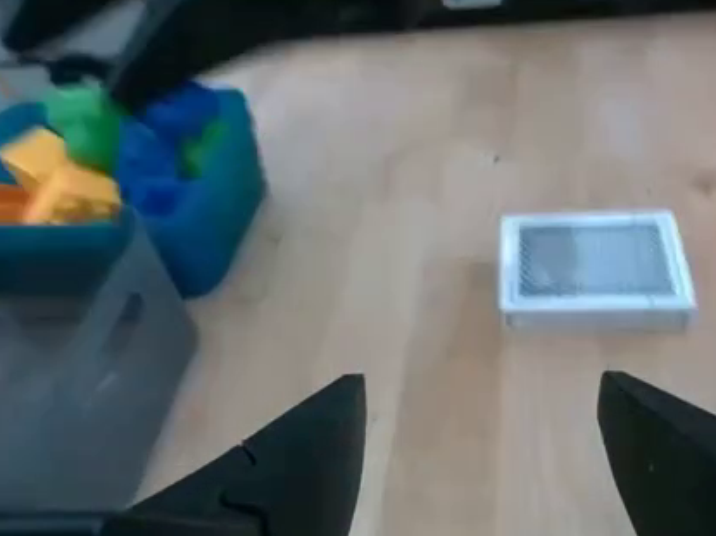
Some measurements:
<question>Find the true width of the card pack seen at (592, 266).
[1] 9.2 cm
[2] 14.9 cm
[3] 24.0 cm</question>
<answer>1</answer>
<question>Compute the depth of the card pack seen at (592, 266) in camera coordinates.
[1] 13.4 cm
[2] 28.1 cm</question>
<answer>2</answer>
